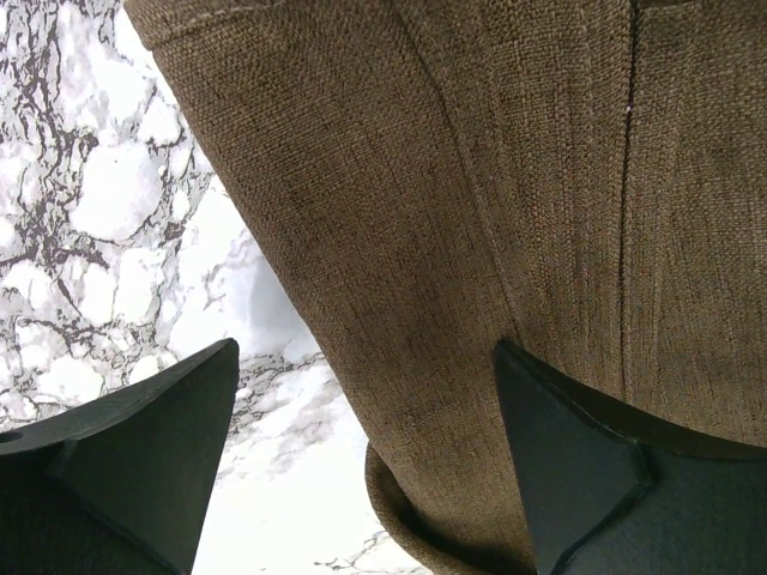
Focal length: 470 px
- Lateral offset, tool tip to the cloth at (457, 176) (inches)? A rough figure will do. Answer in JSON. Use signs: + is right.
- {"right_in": 1}
